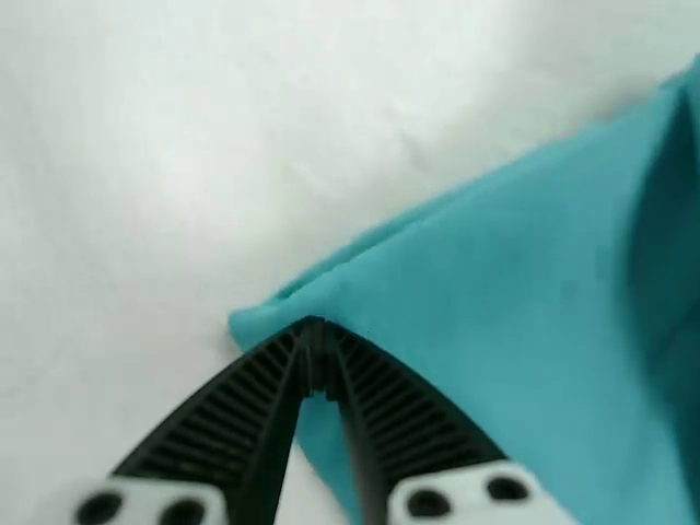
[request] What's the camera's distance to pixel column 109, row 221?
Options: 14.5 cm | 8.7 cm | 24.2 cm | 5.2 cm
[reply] 14.5 cm
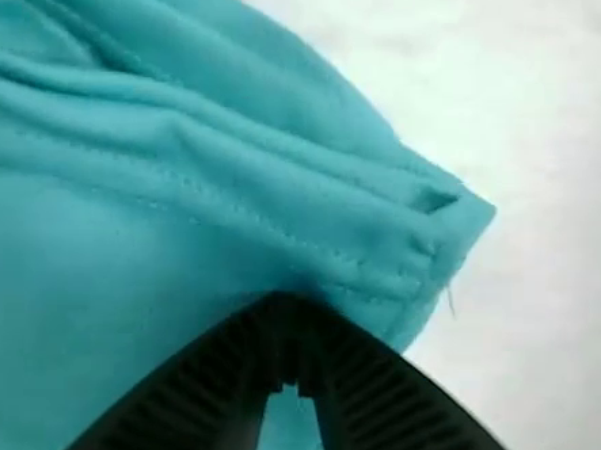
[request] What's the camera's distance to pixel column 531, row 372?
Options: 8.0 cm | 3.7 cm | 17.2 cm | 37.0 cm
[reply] 17.2 cm
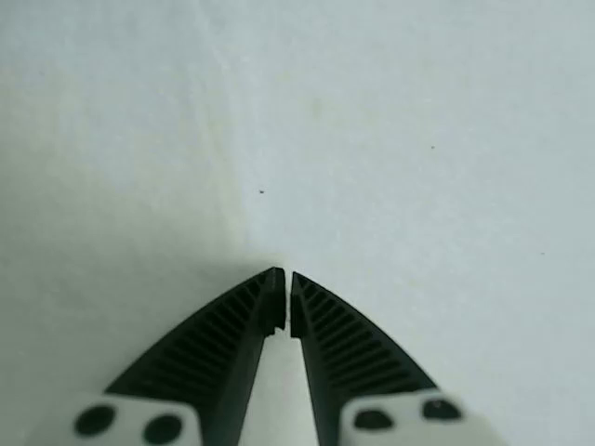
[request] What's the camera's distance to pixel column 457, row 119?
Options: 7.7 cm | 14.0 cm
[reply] 14.0 cm
